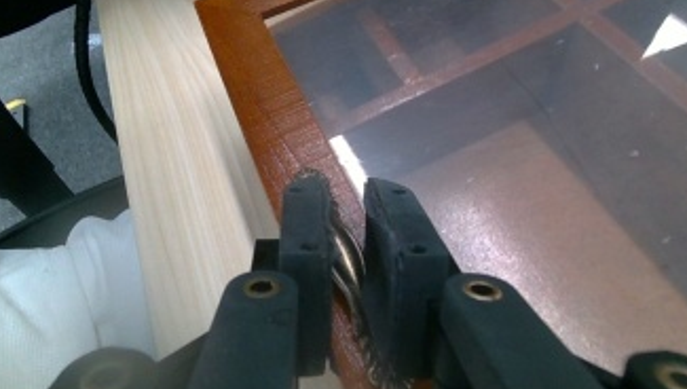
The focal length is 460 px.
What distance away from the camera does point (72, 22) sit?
153.6cm

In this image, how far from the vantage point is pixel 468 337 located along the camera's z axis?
0.215 feet

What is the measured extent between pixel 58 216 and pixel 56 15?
5.066ft

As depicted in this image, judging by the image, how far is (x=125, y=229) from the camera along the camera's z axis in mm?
323

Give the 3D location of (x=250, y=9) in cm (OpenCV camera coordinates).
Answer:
(-4.2, -8.4, 20.4)

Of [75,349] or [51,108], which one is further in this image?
[51,108]

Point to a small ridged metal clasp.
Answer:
[345, 261]

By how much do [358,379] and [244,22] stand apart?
162 millimetres

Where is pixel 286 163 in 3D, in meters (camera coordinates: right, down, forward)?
(-0.020, -0.011, 0.160)

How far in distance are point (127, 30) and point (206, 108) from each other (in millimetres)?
112

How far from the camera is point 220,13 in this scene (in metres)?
0.202

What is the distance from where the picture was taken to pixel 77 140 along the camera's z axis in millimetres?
1257

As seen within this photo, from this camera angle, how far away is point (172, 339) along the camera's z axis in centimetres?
19.9

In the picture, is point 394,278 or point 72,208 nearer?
point 394,278

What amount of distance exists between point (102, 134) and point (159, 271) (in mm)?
1208

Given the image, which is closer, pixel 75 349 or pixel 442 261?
pixel 442 261

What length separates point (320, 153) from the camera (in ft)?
0.532

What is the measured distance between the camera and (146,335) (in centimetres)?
27.1
